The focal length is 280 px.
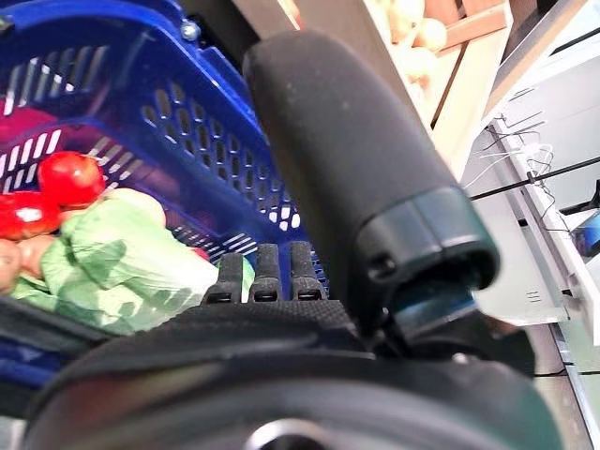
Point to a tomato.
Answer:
[70, 179]

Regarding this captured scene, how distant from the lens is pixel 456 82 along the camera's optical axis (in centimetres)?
41.6

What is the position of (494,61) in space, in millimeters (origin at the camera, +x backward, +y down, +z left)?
(-389, -218, -271)

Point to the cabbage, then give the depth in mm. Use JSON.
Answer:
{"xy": [123, 267], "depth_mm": 283}

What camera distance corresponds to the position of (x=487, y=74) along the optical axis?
384 millimetres

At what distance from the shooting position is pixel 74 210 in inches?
13.32

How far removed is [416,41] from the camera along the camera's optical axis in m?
0.392

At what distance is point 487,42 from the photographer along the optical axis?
42.0 cm

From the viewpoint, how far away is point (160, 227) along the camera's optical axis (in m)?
0.325

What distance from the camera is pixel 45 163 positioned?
311 millimetres

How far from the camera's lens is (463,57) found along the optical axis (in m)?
0.434
